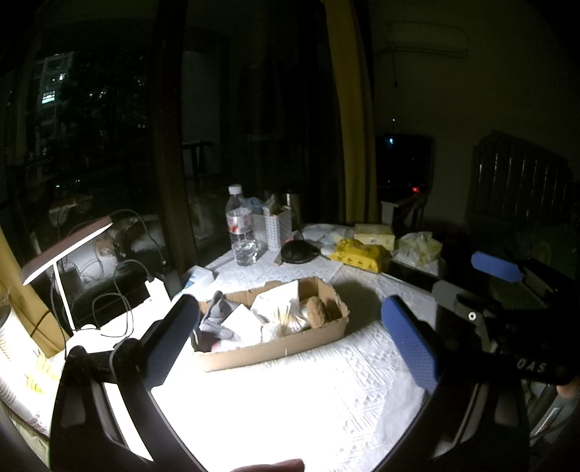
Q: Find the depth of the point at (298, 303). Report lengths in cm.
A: That's 40.3 centimetres.
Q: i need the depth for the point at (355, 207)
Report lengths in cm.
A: Somewhere near 103.8 centimetres.
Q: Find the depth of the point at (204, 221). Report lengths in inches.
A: That's 25.2 inches.
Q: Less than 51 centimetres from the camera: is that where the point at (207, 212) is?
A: no
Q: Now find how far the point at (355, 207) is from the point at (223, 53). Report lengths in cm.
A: It comes to 87.8 centimetres.
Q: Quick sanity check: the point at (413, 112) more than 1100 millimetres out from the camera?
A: yes
